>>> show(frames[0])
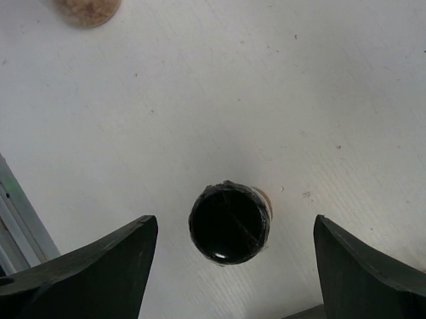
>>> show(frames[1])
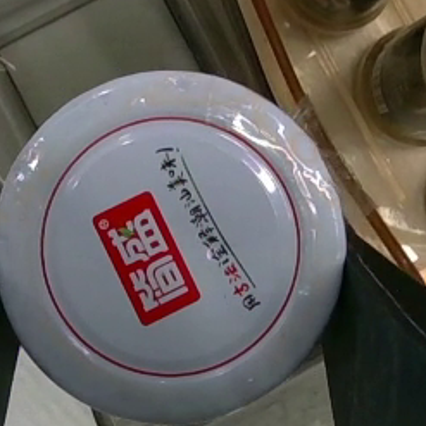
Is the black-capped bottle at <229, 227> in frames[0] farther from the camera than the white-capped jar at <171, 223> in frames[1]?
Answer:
yep
